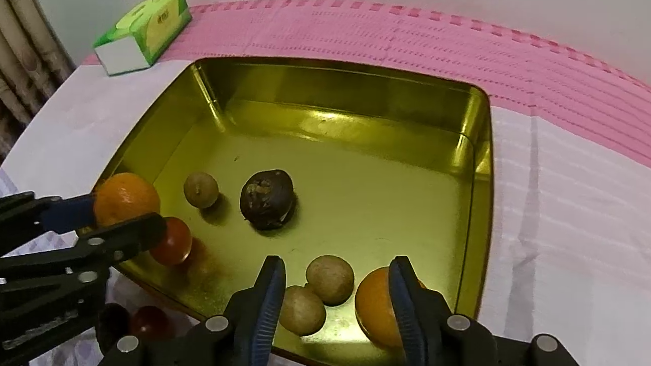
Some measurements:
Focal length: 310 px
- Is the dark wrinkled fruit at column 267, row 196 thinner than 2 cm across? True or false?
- False
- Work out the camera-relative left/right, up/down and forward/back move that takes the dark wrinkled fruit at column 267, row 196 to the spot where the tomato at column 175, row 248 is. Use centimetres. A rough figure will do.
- Left by 6 cm, down by 3 cm and back by 1 cm
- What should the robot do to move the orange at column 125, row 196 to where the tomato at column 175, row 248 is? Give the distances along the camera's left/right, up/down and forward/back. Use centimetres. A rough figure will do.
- Right by 2 cm, down by 3 cm and forward by 3 cm
